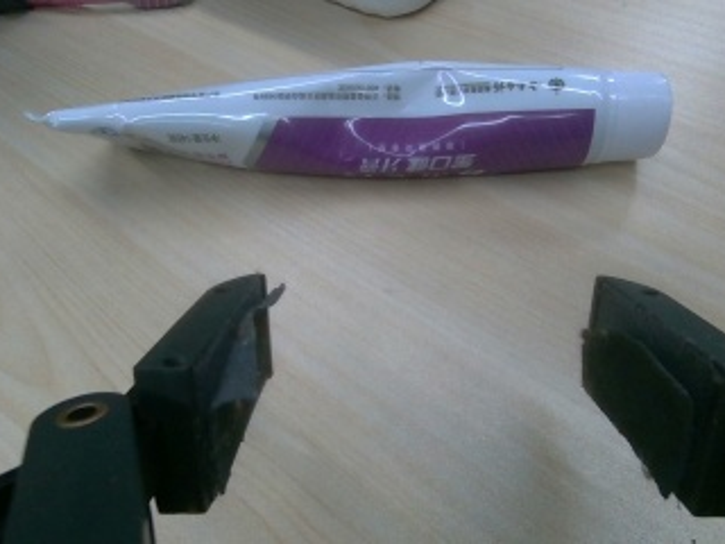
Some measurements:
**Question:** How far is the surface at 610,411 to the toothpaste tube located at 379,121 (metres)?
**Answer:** Approximately 0.106 metres

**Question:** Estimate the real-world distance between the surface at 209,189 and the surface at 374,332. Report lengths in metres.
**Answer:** Approximately 0.084 metres

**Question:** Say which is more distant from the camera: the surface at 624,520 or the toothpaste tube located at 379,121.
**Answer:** The toothpaste tube located at 379,121

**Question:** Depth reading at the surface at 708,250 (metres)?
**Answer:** Approximately 0.145 metres

